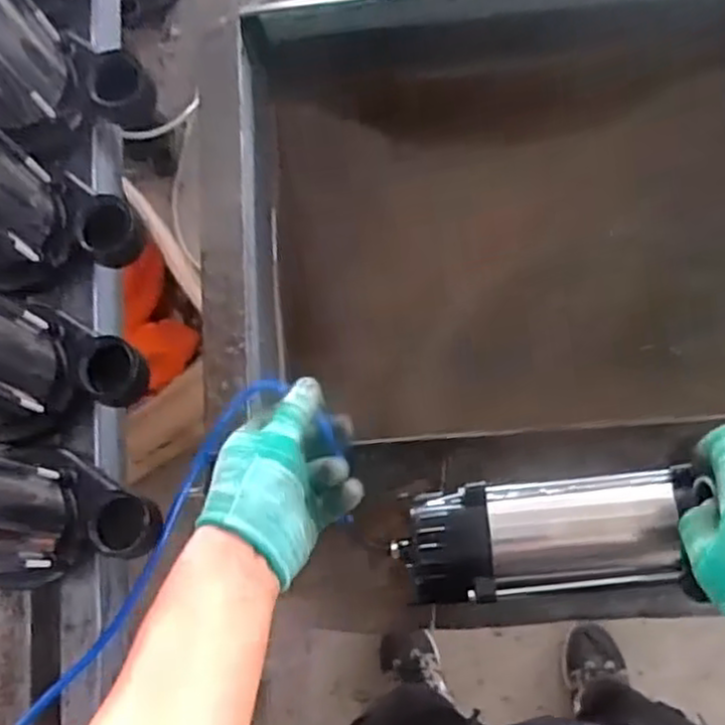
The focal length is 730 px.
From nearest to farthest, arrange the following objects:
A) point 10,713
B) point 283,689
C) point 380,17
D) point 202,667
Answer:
point 202,667 → point 10,713 → point 380,17 → point 283,689

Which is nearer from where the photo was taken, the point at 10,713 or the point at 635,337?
the point at 10,713

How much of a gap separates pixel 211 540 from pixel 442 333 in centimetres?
52.9

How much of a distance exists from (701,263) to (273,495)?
563 millimetres

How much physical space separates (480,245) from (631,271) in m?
0.17

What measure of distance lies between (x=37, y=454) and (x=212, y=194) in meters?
0.28

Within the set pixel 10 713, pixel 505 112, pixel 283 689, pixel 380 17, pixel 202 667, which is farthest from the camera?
pixel 283 689

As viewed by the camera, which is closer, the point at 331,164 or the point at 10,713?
the point at 10,713

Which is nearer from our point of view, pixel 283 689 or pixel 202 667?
pixel 202 667

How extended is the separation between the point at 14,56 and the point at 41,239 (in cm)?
13.9

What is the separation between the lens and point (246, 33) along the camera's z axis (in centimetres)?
80.0

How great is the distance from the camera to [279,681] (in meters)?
1.33

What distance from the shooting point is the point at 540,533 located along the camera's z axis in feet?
1.64

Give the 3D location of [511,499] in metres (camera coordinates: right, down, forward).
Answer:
(0.109, 0.103, 0.509)

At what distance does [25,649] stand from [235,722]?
1.051 feet

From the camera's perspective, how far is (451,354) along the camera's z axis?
0.90 m

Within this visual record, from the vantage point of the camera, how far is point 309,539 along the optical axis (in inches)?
18.84

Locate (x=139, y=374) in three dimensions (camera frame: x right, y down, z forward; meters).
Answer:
(-0.187, 0.018, 0.639)

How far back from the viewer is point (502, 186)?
851 millimetres

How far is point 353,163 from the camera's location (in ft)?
2.82

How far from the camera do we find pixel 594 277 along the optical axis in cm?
83.3

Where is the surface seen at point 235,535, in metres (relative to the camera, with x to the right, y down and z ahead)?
(-0.076, 0.109, 0.436)

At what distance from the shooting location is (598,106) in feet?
2.67
